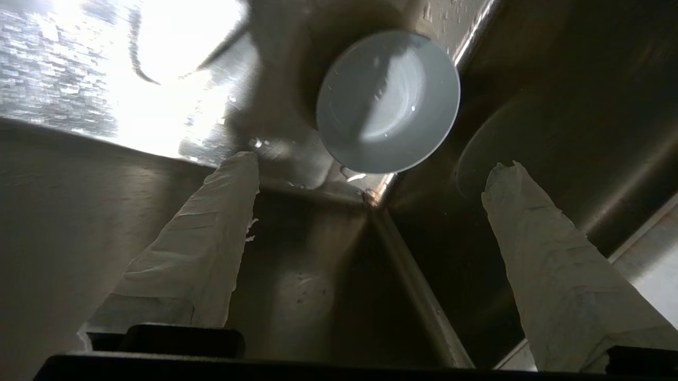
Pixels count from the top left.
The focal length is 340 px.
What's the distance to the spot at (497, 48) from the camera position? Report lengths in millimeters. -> Around 296 millimeters.
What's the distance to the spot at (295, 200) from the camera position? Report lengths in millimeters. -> Around 347 millimeters.
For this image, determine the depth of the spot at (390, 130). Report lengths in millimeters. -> Around 339 millimeters.
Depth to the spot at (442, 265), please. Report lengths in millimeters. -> Around 305 millimeters.
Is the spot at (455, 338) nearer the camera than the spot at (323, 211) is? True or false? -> True.
